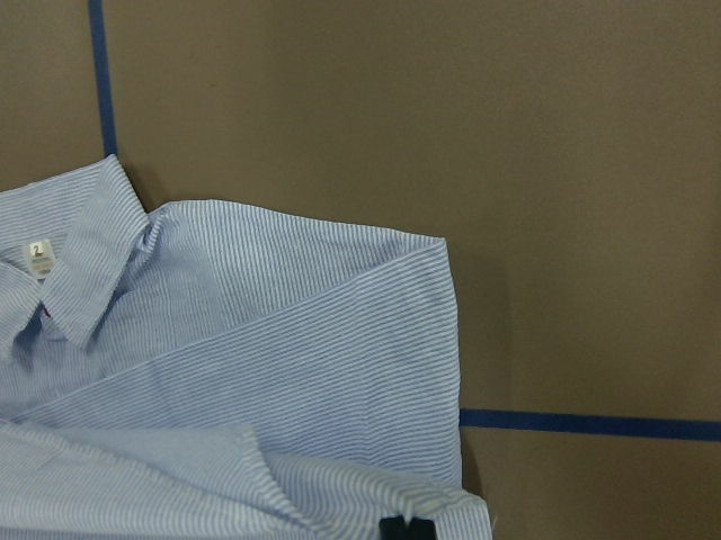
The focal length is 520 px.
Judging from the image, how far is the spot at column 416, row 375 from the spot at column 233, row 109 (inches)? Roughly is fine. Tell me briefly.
Looks like 7 inches.
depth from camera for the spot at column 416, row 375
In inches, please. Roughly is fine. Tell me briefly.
It's roughly 10 inches from the lens.
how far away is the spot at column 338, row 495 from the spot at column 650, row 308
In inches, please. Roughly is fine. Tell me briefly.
Looks like 6 inches.
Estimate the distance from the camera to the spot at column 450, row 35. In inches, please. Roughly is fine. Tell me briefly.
It's about 10 inches away.
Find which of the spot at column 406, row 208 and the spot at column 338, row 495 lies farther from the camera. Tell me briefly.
It's the spot at column 406, row 208.
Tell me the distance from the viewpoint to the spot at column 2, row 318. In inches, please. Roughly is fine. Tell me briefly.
It's 14 inches away.
